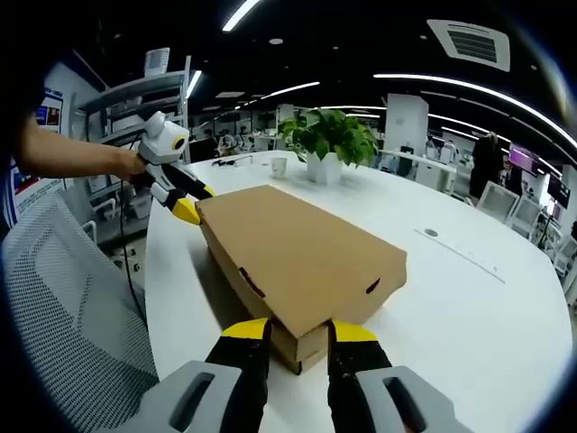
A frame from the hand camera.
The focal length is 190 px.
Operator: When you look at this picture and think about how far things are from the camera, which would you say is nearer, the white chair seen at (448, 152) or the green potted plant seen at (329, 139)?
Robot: The green potted plant is closest.
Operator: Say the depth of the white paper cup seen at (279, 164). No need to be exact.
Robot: It's roughly 76 cm from the lens.
